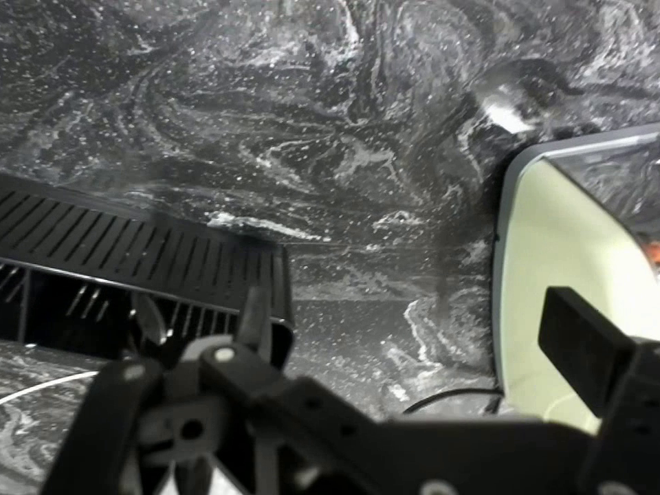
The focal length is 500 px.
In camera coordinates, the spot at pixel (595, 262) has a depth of 30.3 centimetres.
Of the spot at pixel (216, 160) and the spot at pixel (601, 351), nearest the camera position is the spot at pixel (601, 351).
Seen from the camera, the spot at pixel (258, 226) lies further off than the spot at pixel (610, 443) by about 32.8 centimetres.
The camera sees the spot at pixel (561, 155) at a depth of 36.8 centimetres.
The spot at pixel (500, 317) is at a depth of 44.9 centimetres.
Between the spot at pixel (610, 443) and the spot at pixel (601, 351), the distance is 5.5 centimetres.
